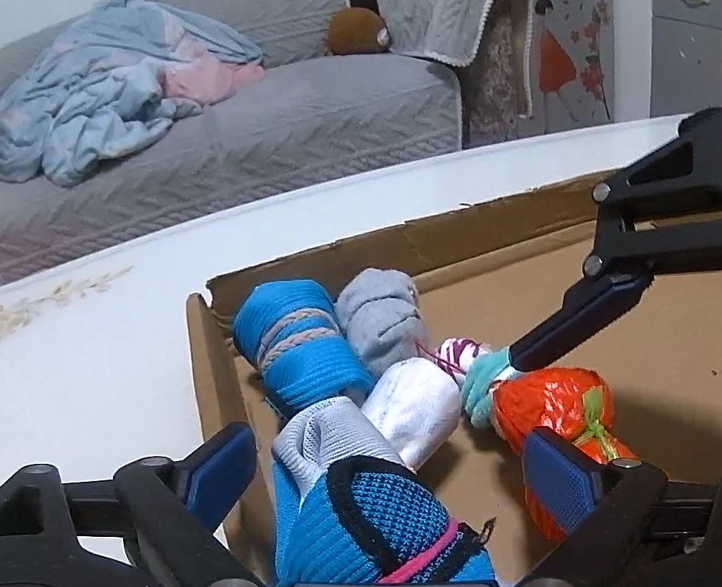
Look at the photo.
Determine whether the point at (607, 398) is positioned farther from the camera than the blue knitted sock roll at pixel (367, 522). yes
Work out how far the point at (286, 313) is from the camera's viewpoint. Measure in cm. about 24.5 centimetres
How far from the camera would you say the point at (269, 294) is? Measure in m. about 0.256 metres
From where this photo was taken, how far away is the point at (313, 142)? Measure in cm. about 112.5 centimetres
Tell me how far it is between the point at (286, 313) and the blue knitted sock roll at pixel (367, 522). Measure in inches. about 5.3 inches
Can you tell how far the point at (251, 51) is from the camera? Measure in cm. about 146.1 centimetres
